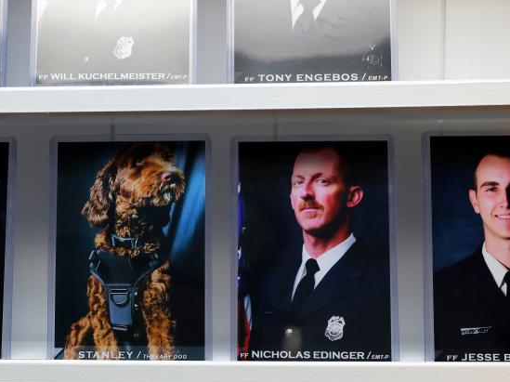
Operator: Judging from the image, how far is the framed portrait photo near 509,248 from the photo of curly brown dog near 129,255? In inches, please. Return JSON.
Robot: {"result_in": 12.0}
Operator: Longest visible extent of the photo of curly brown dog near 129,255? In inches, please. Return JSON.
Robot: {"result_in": 6.7}
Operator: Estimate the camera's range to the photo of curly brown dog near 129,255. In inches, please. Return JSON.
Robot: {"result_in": 34.0}
